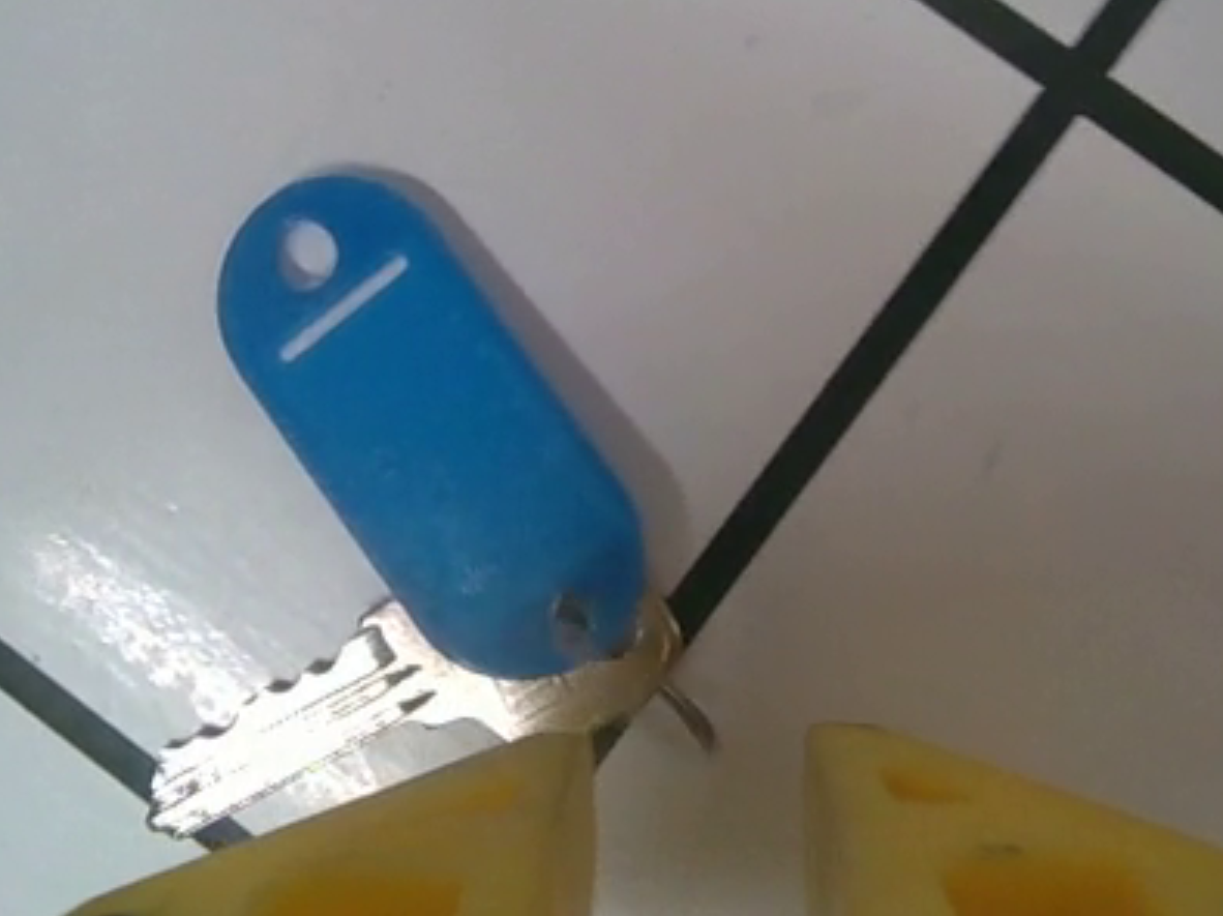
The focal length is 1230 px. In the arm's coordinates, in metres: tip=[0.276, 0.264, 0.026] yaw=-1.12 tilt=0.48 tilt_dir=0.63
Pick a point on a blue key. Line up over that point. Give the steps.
Blue key: at (433, 423)
Going straight down, the gripper lands at: (713, 728)
Gap right in the image ~ -0.023 m
Gap up in the image ~ 0.028 m
Image right, in the arm's axes = (cos(yaw), sin(yaw)) = (cos(-1.12), sin(-1.12)) = (0.436, -0.900)
Image up, in the arm's axes = (-sin(yaw), cos(yaw)) = (0.900, 0.436)
Move = gap right * image right + gap up * image up = -0.023 * (0.436, -0.900) + 0.028 * (0.900, 0.436) = (0.015, 0.033) m
Target = tip + move = (0.276, 0.264) + (0.015, 0.033) = (0.291, 0.297) m
Length of the move = sqrt(0.015**2 + 0.033**2) = 0.036 m
Lined up already (within 0.02 m)? 0.036 >= 0.02, so no
